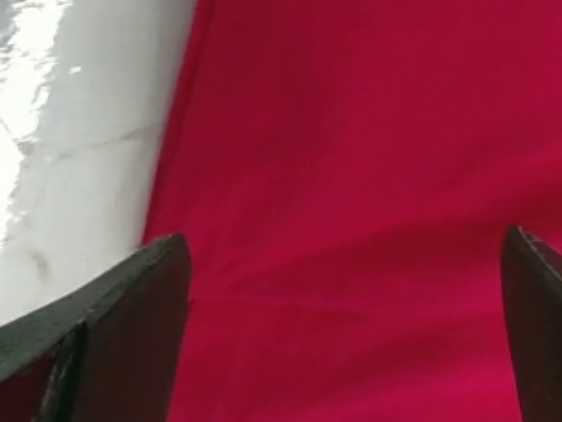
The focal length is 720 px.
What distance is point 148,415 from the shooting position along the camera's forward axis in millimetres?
125

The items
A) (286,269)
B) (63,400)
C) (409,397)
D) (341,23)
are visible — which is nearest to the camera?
(63,400)

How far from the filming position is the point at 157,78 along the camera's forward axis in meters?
0.210

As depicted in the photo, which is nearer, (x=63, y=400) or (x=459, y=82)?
(x=63, y=400)

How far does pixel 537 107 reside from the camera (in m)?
0.228

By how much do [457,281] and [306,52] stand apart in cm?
9.3

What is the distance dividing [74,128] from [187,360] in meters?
0.080

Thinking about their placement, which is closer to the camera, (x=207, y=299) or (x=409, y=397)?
(x=207, y=299)

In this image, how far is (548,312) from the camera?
11.1 centimetres

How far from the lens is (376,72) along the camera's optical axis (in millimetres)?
217

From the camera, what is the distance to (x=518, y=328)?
0.434 ft

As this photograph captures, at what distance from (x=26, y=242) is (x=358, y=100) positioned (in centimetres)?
10.6

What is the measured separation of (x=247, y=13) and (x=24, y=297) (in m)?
0.107

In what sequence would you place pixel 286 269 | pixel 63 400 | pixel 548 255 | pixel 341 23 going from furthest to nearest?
pixel 286 269, pixel 341 23, pixel 548 255, pixel 63 400

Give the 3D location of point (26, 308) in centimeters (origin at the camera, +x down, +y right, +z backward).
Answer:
(2.9, -7.5, -22.5)

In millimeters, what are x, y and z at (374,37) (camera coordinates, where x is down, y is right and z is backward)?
(-52, 28, -213)

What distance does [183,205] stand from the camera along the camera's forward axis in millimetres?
220

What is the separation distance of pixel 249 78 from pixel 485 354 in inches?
5.01

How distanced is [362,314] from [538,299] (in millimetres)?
124

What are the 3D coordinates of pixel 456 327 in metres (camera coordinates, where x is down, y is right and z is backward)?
(0.040, 0.060, -0.247)

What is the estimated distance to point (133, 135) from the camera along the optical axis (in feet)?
0.703

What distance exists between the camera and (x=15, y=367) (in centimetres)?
8.6

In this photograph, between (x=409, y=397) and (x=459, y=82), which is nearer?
(x=459, y=82)
